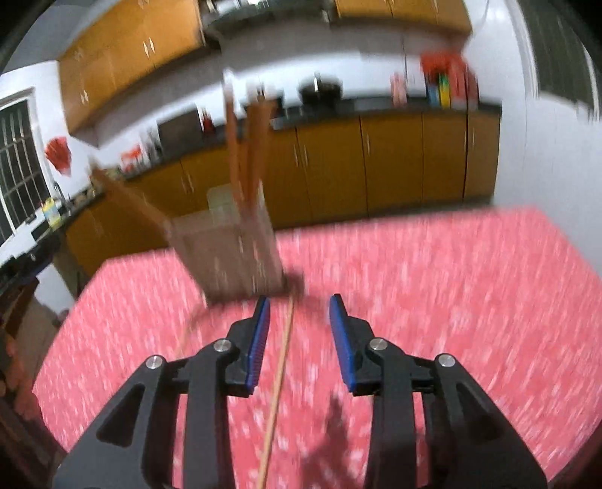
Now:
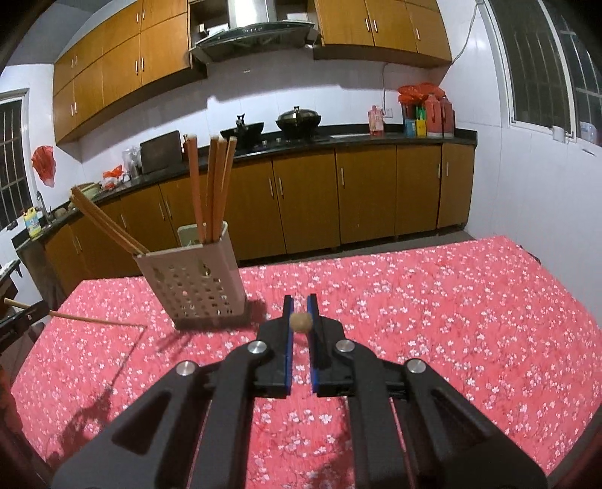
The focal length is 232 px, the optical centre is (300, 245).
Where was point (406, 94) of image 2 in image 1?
[428, 62]
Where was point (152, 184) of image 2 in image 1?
[173, 162]
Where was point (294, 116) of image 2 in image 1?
[315, 85]
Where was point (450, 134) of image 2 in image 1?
[474, 103]
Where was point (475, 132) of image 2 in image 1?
[499, 101]
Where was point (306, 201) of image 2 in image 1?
[332, 170]
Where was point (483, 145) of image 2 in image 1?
[508, 114]
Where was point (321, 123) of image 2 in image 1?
[343, 95]
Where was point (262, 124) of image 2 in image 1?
[282, 96]
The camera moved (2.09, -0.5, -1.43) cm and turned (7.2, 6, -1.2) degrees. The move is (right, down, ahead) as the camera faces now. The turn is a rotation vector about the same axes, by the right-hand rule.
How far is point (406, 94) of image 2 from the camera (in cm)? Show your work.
Same point in image 1: (428, 62)
Lens distortion: too large to triangulate
Depth ≈ 150.4 cm
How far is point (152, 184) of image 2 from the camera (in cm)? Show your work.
Same point in image 1: (173, 162)
Lens distortion: too large to triangulate
Depth ≈ 125.7 cm
